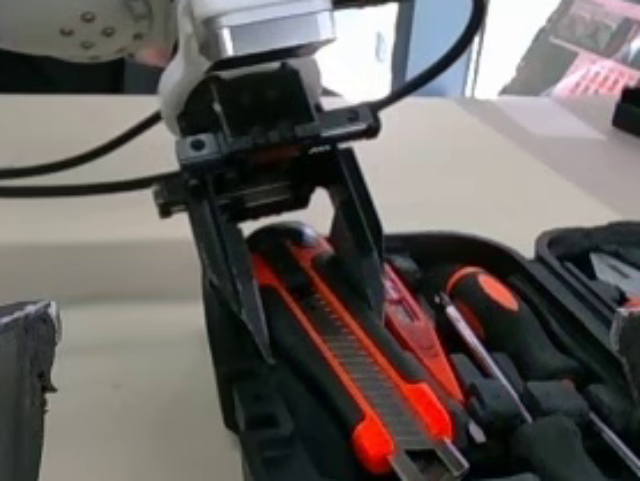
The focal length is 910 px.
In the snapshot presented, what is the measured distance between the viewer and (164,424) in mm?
307

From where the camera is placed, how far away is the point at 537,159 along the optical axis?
64.1 cm

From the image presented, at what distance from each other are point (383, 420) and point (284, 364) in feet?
0.145

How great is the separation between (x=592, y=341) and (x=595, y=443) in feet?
0.186

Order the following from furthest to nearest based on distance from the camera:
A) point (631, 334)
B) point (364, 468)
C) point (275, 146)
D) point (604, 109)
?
point (604, 109)
point (275, 146)
point (364, 468)
point (631, 334)

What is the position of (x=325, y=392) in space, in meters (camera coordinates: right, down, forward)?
(0.002, 0.045, 0.271)

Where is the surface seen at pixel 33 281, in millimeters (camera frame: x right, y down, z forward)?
(-123, 18, 387)

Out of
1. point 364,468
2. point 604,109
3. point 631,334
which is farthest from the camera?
point 604,109

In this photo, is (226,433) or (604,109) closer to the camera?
(226,433)

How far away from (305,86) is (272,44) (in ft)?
0.102

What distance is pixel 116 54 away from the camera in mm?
378

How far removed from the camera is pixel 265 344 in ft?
0.948

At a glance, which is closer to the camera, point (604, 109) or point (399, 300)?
point (399, 300)

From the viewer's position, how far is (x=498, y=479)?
0.812 feet

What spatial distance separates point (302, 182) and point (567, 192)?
0.294 metres

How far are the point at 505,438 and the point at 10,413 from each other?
0.705 ft

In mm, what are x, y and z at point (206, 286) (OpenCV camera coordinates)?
(-40, 16, 319)

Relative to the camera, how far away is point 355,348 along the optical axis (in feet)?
0.948

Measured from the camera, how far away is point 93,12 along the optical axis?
36.0 cm

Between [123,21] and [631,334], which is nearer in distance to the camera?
[631,334]

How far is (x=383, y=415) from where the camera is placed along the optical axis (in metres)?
0.260

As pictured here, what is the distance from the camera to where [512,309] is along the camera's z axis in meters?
0.337

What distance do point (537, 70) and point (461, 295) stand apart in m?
0.910
